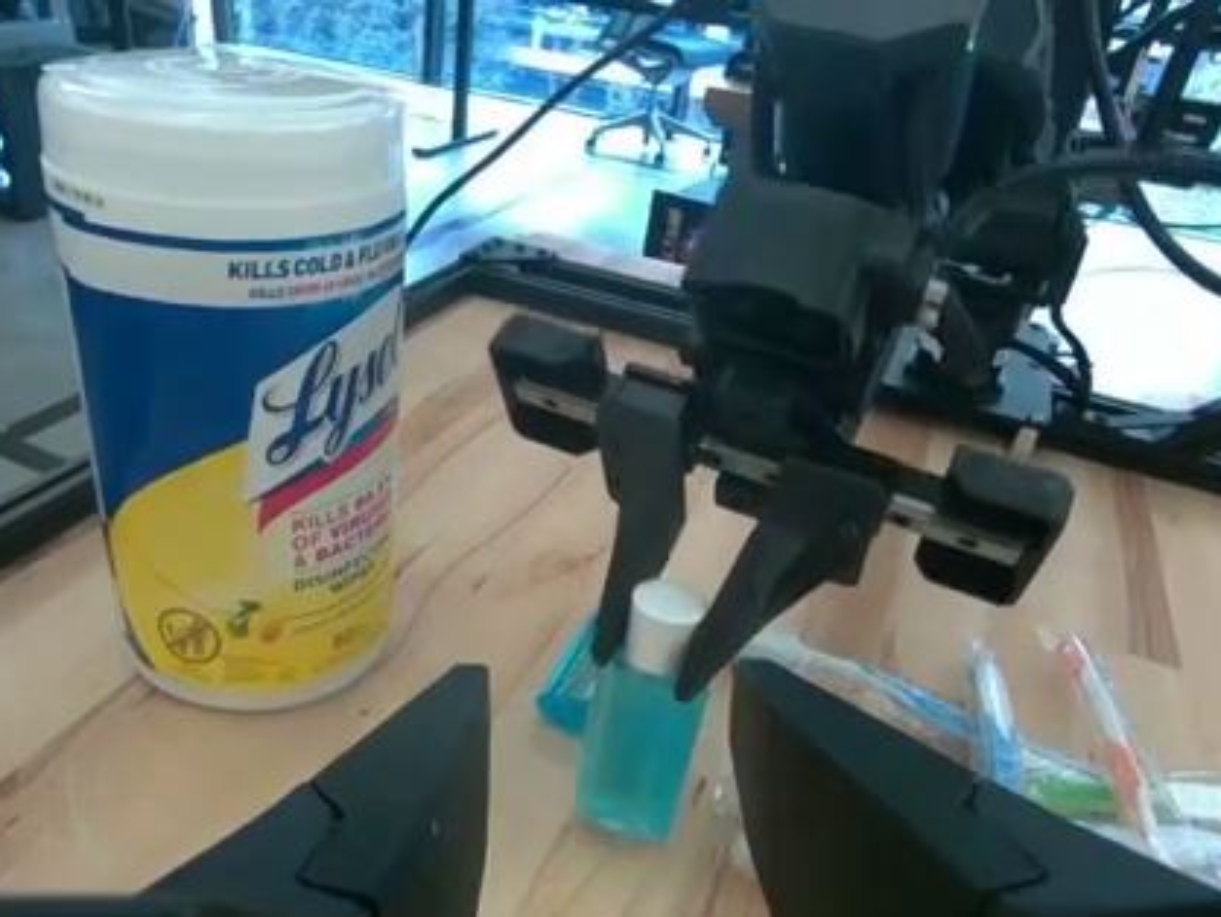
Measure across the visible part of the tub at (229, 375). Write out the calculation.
Real size: about 9.9 cm
Edges: (82, 385), (400, 370)
Size in the image = sqrt((400 - 82)^2 + (385 - 370)^2) = 318 px
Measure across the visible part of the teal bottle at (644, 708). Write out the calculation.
Real size: about 3.4 cm
Edges: (593, 696), (698, 721)
Size in the image = sqrt((698 - 593)^2 + (721 - 696)^2) = 108 px
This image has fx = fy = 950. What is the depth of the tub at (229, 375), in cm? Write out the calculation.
Depth = focal length * real size / size in the image = 950 * 9.9 / 318 = 29.6 cm
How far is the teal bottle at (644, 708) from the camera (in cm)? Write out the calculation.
Depth = focal length * real size / size in the image = 950 * 3.4 / 108 = 29.9 cm
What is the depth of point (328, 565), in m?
0.330
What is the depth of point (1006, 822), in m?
0.067
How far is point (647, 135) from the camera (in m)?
4.087
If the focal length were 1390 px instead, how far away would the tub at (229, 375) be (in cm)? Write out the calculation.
Depth = focal length * real size / size in the image = 1390 * 9.9 / 318 = 43.3 cm
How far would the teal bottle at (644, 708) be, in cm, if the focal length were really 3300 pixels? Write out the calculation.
Depth = focal length * real size / size in the image = 3300 * 3.4 / 108 = 103.9 cm
